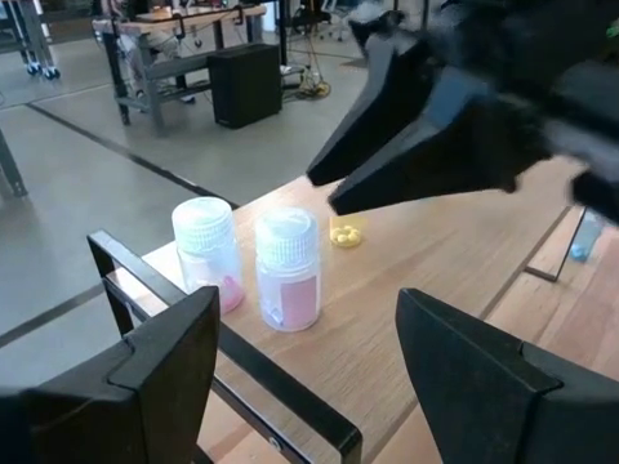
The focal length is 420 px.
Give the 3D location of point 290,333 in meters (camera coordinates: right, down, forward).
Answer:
(-0.010, 0.055, 0.225)

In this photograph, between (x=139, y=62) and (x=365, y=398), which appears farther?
(x=139, y=62)

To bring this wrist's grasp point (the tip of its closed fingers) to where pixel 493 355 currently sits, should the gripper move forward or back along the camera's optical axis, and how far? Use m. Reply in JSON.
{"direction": "back", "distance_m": 0.038}

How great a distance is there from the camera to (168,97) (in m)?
3.49

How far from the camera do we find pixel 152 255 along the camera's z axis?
284 millimetres

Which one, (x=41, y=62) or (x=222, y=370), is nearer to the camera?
(x=222, y=370)

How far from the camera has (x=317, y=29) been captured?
5.49 meters

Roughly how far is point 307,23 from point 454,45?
5.35m

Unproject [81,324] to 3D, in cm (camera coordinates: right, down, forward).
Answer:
(-89.9, 36.4, 157.7)

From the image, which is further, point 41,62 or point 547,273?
point 41,62

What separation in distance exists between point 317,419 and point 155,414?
0.323 ft

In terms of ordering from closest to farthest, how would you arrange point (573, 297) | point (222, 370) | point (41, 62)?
1. point (222, 370)
2. point (573, 297)
3. point (41, 62)

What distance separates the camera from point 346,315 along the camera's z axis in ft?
0.78

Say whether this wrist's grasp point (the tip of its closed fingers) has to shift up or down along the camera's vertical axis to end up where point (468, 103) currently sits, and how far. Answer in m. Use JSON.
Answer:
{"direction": "up", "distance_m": 0.072}

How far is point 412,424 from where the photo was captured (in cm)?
33.7

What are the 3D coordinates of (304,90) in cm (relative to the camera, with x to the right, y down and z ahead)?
(-5.0, -133.1, 395.2)

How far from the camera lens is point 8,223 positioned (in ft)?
7.23

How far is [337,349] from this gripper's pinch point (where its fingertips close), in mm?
115

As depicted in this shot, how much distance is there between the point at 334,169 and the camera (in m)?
0.24

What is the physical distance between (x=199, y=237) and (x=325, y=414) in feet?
0.36

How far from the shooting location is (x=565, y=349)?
0.40 meters

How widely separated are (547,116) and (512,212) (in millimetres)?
171

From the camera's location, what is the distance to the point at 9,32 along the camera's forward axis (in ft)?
15.88

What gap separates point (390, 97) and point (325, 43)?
561.8 centimetres

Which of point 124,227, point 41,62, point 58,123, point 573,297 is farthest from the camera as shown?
point 41,62

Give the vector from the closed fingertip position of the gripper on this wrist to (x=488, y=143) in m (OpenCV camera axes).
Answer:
(0.073, -0.057, 0.072)
